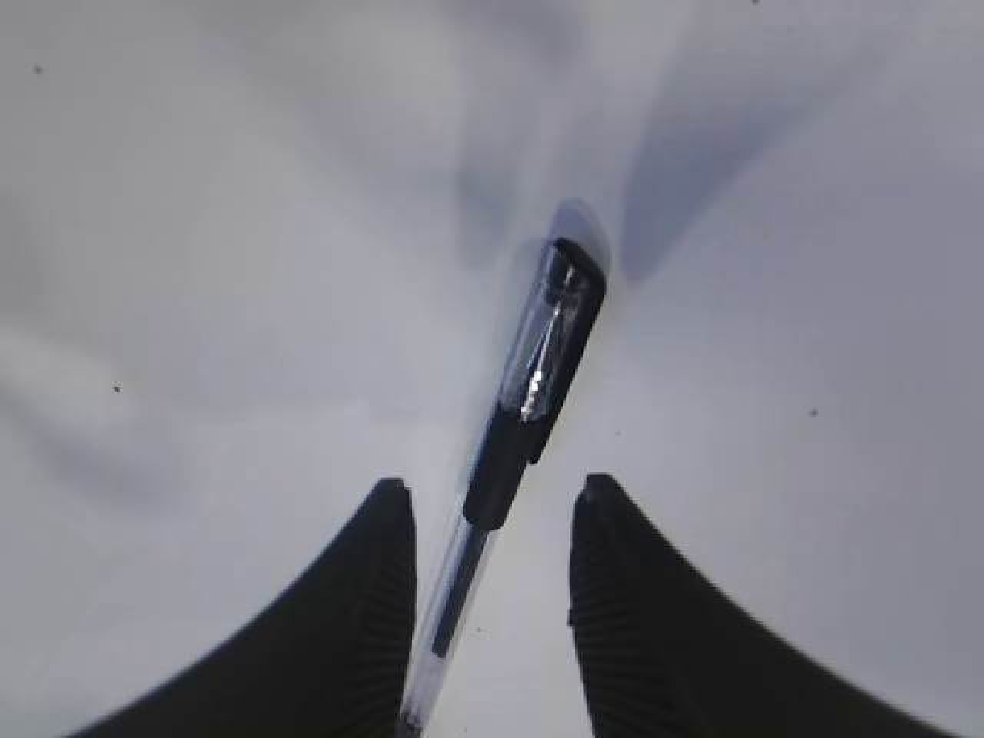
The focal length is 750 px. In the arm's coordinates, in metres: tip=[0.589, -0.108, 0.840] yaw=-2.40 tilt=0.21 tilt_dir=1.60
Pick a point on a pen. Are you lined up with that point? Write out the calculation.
Pen: pixel (569, 283)
Where the gripper would land: (509, 364)
Offset right in the picture: about 0.011 m
Offset up in the picture: about 0.020 m
Picture right, in the arm's axes = (cos(yaw), sin(yaw)) = (cos(-2.40), sin(-2.40)) = (-0.737, -0.675)
Picture up, in the arm's axes = (-sin(yaw), cos(yaw)) = (0.675, -0.737)
Move = offset right * picture right + offset up * picture up = 0.011 * (-0.737, -0.675) + 0.020 * (0.675, -0.737) = (0.005, -0.022) m
Goal = tip + move = (0.589, -0.108) + (0.005, -0.022) = (0.594, -0.130) m
Distance to move = sqrt(0.005^2 + (-0.022)^2) = 0.023 m
Lined up (within 0.02 m)? 0.023 >= 0.02, so no
